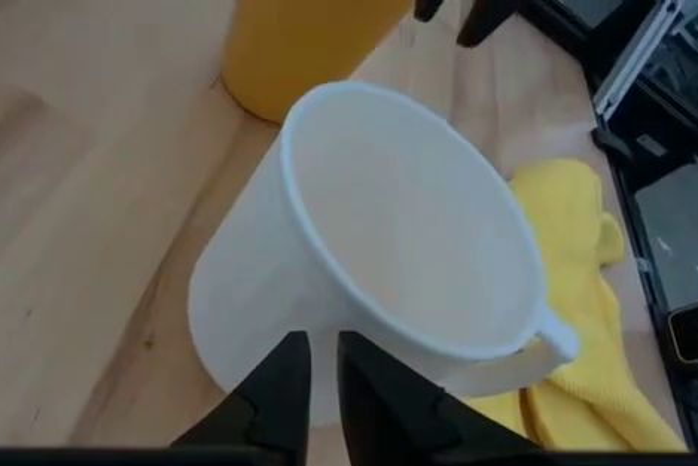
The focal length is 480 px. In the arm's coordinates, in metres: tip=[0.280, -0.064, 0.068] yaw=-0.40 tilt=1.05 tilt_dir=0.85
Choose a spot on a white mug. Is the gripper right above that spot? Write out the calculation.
White mug: at (374, 244)
Where the gripper would land: (208, 441)
Gap right in the image ≈ 0.037 m
Gap up in the image ≈ 0.061 m
Image right, in the arm's axes = (cos(yaw), sin(yaw)) = (cos(-0.40), sin(-0.40)) = (0.921, -0.389)
Image up, in the arm's axes = (-sin(yaw), cos(yaw)) = (0.389, 0.921)
Move = gap right · image right + gap up · image up = 0.037 · (0.921, -0.389) + 0.061 · (0.389, 0.921) = (0.058, 0.042) m
Target = tip + move = (0.280, -0.064) + (0.058, 0.042) = (0.338, -0.022) m
Distance to move = √(0.058² + 0.042²) = 0.072 m
Lined up (within 0.02 m)? 0.072 ≥ 0.02, so no
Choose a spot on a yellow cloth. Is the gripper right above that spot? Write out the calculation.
Yellow cloth: at (585, 410)
Where the gripper would land: (208, 441)
Gap right in the image ≈ 0.195 m
Gap up in the image ≈ 0.038 m
Image right, in the arm's axes = (cos(yaw), sin(yaw)) = (cos(-0.40), sin(-0.40)) = (0.921, -0.389)
Image up, in the arm's axes = (-sin(yaw), cos(yaw)) = (0.389, 0.921)
Move = gap right · image right + gap up · image up = 0.195 · (0.921, -0.389) + 0.038 · (0.389, 0.921) = (0.194, -0.041) m
Target = tip + move = (0.280, -0.064) + (0.194, -0.041) = (0.474, -0.105) m
Distance to move = √(0.194² + (-0.041)²) = 0.198 m
Lined up (within 0.02 m)? 0.198 ≥ 0.02, so no
